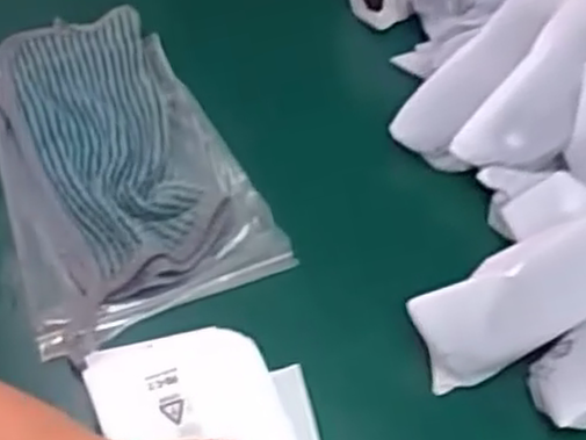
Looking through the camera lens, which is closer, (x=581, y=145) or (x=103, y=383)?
(x=103, y=383)

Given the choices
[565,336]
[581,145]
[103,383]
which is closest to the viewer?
[103,383]

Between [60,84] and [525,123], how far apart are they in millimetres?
275

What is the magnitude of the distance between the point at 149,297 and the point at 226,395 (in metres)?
0.076

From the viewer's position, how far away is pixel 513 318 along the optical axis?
0.428 metres

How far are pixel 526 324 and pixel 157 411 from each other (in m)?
0.180

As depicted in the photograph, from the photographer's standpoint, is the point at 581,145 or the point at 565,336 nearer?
the point at 565,336

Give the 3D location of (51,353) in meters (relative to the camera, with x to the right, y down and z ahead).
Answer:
(-0.127, 0.071, 0.425)

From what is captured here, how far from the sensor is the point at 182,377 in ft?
1.297

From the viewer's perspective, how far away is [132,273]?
44.8 cm

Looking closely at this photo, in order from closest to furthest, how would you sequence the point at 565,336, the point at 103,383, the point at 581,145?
the point at 103,383 → the point at 565,336 → the point at 581,145

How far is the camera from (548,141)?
495 mm

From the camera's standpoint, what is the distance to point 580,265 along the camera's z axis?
43.8cm

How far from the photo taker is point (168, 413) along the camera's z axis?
1.271 ft

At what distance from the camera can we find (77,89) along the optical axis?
0.514m

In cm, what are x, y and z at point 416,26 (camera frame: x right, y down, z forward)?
(7.9, -13.2, 59.0)

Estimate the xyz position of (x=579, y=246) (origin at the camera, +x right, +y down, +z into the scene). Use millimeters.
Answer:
(133, 12, 441)

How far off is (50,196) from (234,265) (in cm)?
11.7

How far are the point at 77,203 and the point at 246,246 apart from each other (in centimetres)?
10.1

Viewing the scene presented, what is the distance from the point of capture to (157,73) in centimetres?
53.7

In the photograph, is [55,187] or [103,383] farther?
[55,187]

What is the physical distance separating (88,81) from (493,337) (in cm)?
28.2

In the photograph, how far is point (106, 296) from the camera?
17.53 inches
